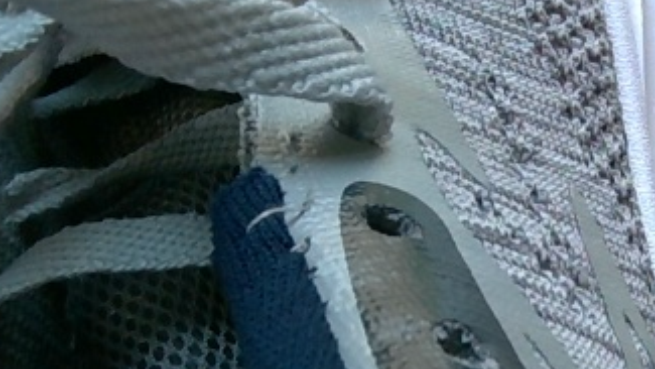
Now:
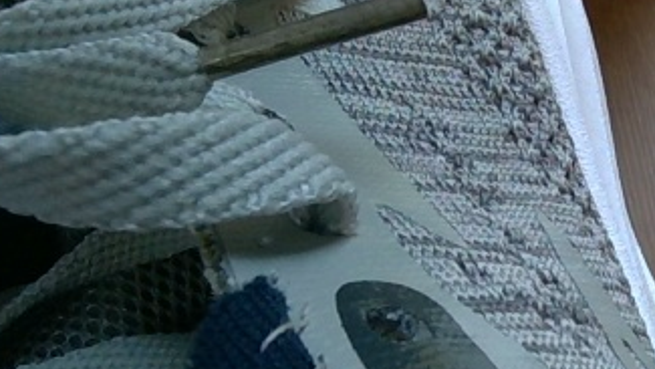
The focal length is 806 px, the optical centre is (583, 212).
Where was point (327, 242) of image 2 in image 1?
moved
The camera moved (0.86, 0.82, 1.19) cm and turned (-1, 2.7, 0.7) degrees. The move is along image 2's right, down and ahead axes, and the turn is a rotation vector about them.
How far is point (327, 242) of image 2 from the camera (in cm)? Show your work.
Same point in image 1: it moved, so can't triangulate
Depth by eye ≈ 7.4 cm
